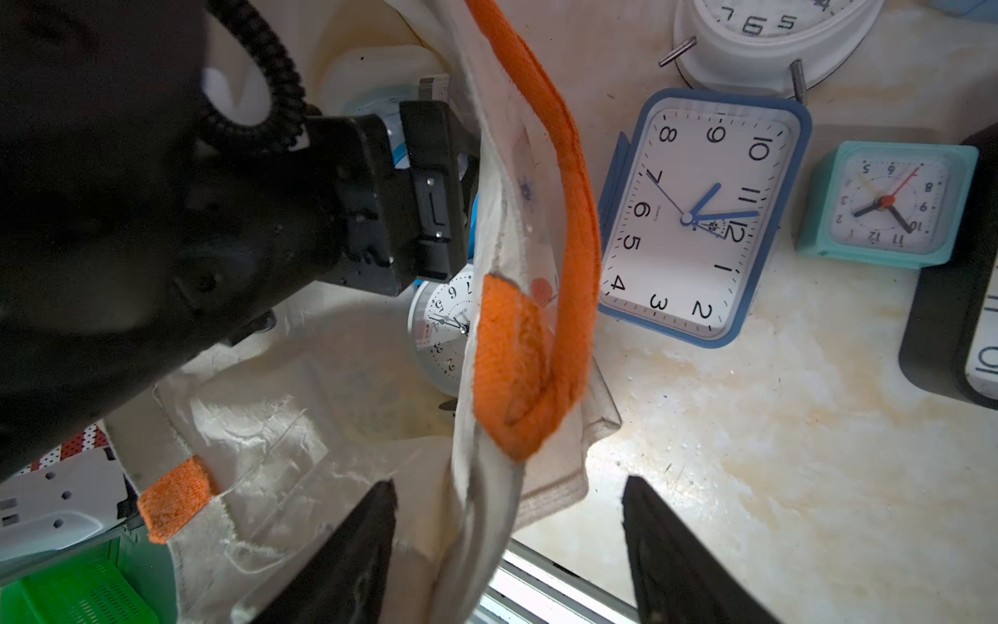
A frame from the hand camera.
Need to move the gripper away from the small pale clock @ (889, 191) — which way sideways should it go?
left
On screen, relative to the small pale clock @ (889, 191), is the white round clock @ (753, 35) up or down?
up
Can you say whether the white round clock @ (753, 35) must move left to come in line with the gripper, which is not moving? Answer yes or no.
Yes.
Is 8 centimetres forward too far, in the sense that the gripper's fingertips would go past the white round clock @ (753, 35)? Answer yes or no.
No.
